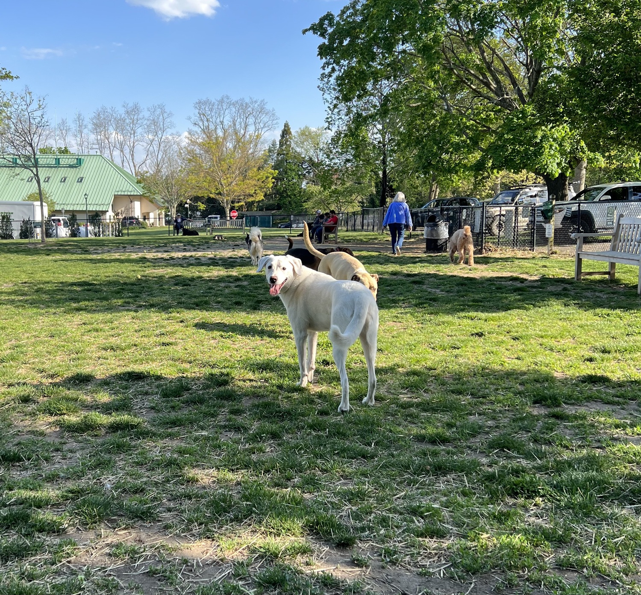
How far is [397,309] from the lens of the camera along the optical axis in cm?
818

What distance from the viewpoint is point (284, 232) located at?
36.6 m

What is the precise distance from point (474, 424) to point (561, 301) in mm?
5373

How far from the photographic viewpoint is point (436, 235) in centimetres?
1727

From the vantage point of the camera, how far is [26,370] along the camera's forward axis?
5.36 m

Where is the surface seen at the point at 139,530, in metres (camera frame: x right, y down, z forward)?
(-0.92, 1.18, 2.62)

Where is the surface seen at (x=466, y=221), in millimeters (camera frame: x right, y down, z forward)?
(5271, -2732, 18641)

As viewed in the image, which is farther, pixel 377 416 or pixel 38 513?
pixel 377 416

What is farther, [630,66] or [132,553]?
[630,66]

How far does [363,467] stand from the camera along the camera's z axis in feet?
10.7

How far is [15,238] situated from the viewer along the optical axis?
35.3m

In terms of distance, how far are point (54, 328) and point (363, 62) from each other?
1615cm

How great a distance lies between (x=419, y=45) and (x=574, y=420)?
617 inches

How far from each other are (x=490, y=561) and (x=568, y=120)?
54.5 ft

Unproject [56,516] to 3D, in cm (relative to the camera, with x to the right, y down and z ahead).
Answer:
(-137, 114, 269)

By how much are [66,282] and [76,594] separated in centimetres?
1092

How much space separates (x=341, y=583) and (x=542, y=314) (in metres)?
6.28

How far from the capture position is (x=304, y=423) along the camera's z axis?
3963 mm

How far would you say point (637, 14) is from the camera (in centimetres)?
1180

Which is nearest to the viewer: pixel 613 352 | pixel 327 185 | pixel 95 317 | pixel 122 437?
pixel 122 437

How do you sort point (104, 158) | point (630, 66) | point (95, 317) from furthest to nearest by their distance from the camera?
point (104, 158) → point (630, 66) → point (95, 317)

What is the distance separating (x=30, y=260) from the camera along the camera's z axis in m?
17.0

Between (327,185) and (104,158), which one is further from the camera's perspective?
(104,158)
